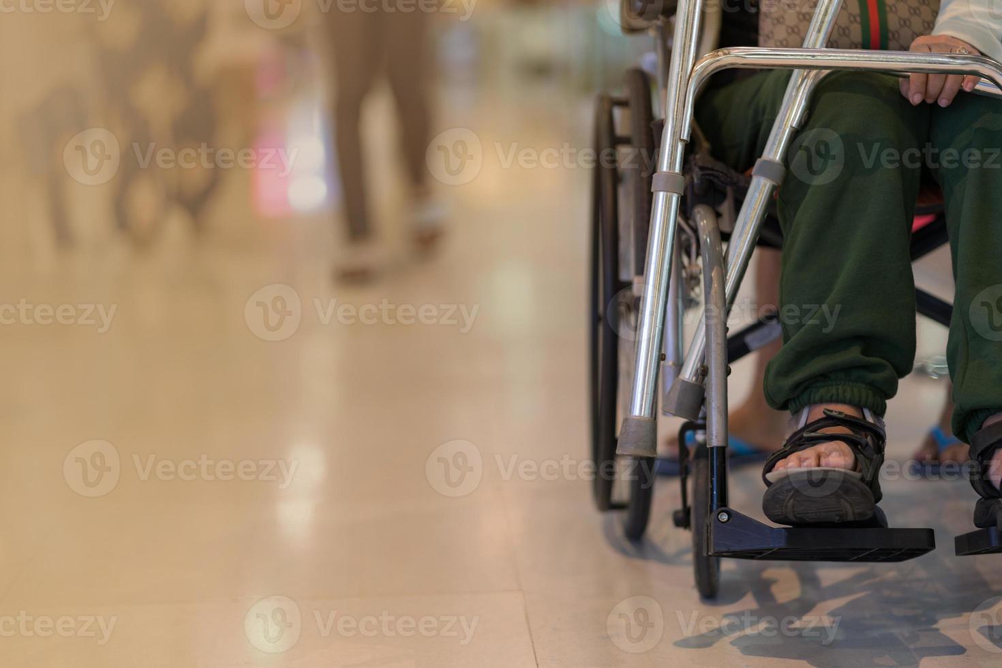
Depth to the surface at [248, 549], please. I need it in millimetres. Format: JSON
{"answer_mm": 2118}

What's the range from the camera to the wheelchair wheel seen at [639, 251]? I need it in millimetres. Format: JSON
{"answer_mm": 1956}

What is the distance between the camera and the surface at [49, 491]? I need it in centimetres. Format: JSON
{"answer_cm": 235}

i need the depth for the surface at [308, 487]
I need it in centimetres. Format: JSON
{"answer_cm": 235}

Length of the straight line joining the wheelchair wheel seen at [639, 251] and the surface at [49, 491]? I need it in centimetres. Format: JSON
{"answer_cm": 101}

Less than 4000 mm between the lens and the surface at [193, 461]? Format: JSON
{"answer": true}

